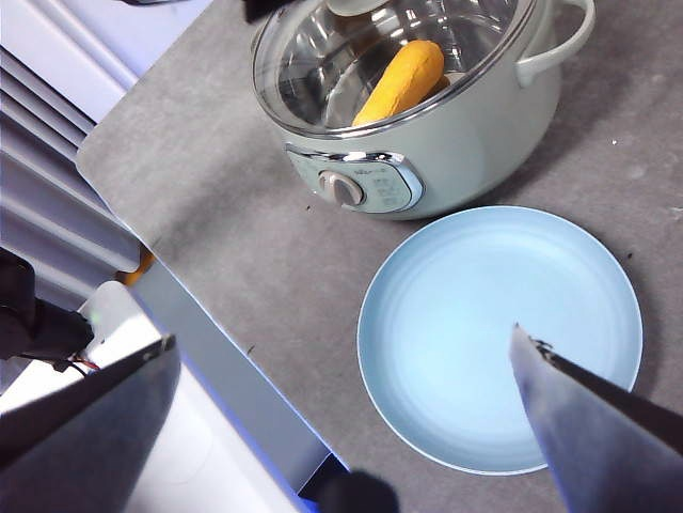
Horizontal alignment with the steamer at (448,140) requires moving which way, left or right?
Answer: right
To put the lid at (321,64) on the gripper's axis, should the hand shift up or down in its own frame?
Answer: up
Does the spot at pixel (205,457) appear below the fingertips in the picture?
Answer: yes
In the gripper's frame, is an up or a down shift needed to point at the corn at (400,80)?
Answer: up
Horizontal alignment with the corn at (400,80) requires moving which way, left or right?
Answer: right
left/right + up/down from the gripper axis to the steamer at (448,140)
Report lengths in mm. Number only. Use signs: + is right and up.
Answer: (71, 24)
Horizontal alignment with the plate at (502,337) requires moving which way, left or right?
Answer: right
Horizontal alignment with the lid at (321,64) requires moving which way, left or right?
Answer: left
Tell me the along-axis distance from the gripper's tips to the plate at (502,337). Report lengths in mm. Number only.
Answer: 197
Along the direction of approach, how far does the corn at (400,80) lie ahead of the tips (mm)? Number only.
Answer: 329
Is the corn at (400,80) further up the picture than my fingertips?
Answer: yes
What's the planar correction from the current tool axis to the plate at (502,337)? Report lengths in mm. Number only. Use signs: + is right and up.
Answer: (114, -115)
